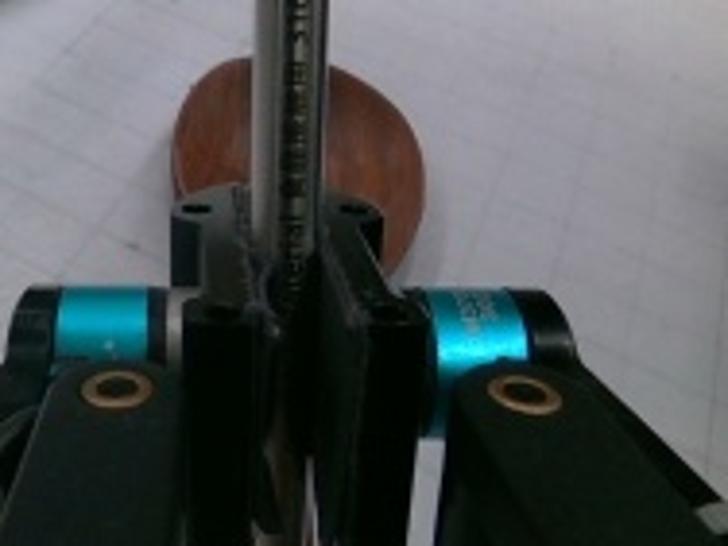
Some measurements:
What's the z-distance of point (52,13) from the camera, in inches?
10.6 in
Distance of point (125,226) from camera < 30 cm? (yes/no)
Yes
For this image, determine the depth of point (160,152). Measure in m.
0.246 m
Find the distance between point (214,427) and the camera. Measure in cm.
7.9 cm
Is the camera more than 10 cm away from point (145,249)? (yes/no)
Yes
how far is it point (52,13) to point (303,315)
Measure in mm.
224 mm
